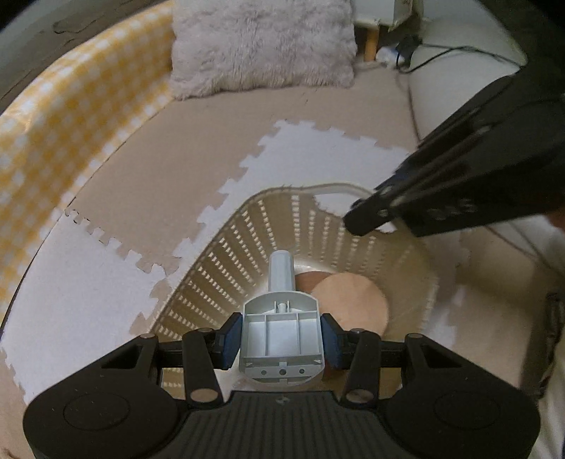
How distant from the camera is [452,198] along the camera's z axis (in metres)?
0.071

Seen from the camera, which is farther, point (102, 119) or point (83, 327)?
point (102, 119)

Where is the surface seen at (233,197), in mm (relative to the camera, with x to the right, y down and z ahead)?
(-58, -71, 305)

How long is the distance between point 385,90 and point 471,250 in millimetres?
355

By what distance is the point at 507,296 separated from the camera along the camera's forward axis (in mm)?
211

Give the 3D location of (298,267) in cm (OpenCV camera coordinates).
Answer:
(1.6, 0.9, 24.8)

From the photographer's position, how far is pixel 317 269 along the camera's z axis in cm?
24.3

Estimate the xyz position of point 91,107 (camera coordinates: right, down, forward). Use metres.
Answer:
(-0.317, -0.250, 0.300)

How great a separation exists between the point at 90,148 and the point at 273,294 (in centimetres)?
44.3

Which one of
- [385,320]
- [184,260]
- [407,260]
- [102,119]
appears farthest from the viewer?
[102,119]

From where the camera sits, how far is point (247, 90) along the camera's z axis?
0.433m

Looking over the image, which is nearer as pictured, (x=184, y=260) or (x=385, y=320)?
(x=385, y=320)

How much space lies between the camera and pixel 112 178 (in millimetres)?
359

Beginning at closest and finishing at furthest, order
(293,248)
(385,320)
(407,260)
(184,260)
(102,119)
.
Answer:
(407,260), (385,320), (293,248), (184,260), (102,119)

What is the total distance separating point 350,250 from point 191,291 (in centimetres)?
12.2

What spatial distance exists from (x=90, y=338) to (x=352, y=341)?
294 mm

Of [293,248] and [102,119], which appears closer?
[293,248]

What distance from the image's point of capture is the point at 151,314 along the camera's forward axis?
0.248 m

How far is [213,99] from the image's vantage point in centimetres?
43.0

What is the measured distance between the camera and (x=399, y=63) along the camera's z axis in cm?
43.7

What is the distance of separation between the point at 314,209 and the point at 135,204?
269 mm

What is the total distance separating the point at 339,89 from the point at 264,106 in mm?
147

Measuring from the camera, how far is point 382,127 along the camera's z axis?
348 millimetres
